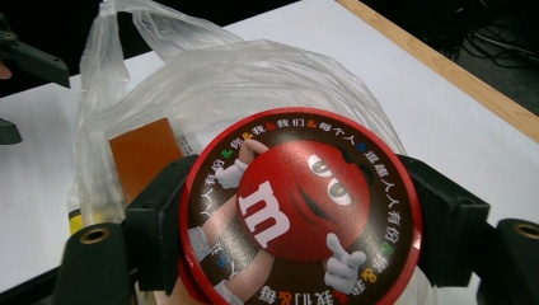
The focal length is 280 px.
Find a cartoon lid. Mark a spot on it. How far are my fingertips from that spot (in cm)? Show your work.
Where the fingertips would meet: pixel (290, 168), depth ≈ 11.2 cm
Cartoon lid: pixel (300, 212), depth ≈ 7.6 cm
Ahead = object depth − fingertip depth = 7.6 − 11.2 = -3.6 cm
Right of the fingertips ≈ 0.0 cm
Down from the fingertips ≈ 1.0 cm
Straight-line distance = √(ahead² + right² + down²) = √((-3.6)² + 0.0² + 1.0²) = 3.7 cm
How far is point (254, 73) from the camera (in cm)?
21.6
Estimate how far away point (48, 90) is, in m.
0.33
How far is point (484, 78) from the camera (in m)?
1.31
